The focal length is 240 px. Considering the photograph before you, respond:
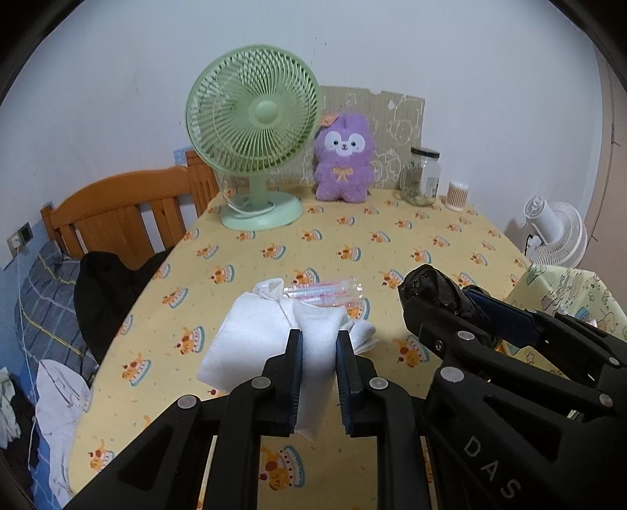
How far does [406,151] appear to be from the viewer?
1.851 ft

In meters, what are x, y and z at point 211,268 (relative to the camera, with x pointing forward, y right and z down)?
(0.335, -0.155, -0.008)

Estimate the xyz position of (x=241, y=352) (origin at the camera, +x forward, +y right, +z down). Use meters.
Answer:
(0.125, -0.041, 0.043)

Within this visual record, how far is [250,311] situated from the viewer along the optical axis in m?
0.145

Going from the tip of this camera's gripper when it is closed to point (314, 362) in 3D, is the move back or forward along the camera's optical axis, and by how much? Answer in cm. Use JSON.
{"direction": "back", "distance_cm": 2.4}

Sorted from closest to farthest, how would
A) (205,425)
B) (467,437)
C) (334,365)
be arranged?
(467,437) → (205,425) → (334,365)

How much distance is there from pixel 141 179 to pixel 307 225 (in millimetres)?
544

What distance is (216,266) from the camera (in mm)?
341

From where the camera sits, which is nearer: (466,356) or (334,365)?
(466,356)

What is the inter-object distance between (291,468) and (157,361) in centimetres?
17.6

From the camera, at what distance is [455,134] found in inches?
20.47

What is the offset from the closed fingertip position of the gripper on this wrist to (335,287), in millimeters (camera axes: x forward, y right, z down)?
(142, 22, -20)

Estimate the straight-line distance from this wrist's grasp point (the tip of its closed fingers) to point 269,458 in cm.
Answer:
11.4

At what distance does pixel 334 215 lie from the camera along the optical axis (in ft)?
1.574

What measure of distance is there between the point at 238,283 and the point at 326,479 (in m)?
0.255

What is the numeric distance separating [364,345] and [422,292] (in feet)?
0.397

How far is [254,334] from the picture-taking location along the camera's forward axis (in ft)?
0.437

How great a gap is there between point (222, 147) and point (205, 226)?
19.9 centimetres

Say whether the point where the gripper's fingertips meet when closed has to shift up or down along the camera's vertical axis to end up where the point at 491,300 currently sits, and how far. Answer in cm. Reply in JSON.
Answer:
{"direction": "up", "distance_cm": 2.0}

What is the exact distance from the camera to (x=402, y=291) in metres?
0.127

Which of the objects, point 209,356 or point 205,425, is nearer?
point 205,425

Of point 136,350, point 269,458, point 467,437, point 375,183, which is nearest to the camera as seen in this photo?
point 467,437

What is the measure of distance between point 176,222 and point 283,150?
0.471 meters

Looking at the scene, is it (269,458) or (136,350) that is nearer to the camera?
(269,458)

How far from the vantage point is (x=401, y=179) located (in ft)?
1.811

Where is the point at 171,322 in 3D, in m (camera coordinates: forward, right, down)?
(0.253, -0.176, 0.058)

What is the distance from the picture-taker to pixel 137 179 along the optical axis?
53.4cm
